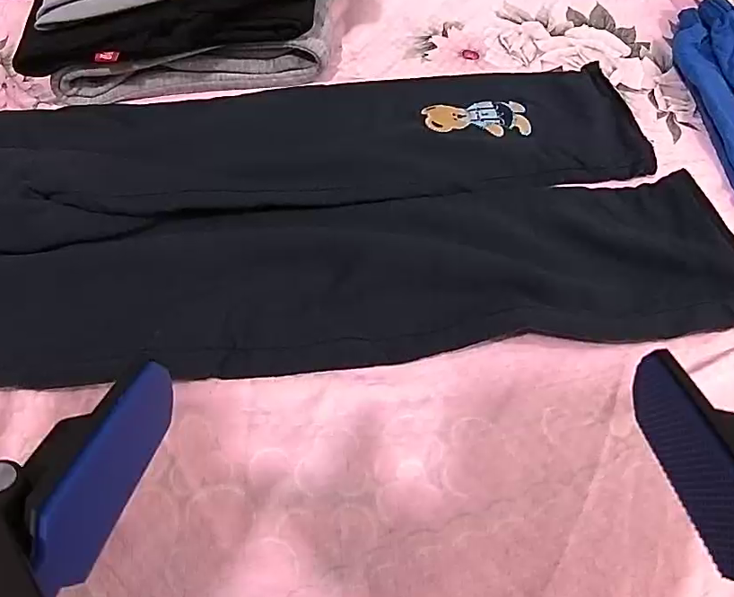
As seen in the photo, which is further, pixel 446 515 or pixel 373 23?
pixel 373 23

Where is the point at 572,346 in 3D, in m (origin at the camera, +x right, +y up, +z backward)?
(0.112, -0.029, -0.290)

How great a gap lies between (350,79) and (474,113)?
113 mm

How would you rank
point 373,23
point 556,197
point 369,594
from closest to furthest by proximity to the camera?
point 369,594 → point 556,197 → point 373,23

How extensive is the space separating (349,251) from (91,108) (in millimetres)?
272

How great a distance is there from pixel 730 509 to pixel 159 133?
16.06 inches

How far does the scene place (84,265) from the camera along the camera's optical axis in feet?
1.021

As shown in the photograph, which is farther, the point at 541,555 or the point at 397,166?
the point at 397,166

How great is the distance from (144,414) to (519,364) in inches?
8.73

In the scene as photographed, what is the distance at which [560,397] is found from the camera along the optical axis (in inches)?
10.72

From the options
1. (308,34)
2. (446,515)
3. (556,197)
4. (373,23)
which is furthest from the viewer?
(373,23)

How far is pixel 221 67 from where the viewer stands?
0.420 metres

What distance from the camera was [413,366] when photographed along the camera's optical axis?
11.38 inches

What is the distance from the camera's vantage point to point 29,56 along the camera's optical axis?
0.364m

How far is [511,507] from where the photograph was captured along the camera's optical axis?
0.237 meters

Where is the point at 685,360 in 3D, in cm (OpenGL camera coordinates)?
(17.9, -4.2, -27.7)

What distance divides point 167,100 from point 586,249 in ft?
1.155

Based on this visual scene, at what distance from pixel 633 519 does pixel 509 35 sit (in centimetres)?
42.8

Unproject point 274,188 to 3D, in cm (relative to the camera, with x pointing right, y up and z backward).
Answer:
(-6.0, 6.9, -34.7)

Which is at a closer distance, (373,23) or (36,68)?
(36,68)

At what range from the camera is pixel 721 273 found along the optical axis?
281 mm

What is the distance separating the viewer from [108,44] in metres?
0.364

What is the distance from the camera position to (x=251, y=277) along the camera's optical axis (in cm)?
30.8
